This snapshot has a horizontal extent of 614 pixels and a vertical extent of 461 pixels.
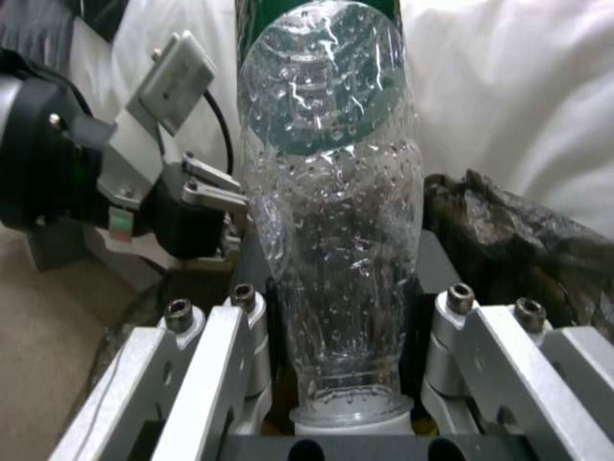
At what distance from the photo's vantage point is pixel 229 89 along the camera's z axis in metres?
0.278

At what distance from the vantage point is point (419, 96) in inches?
7.33
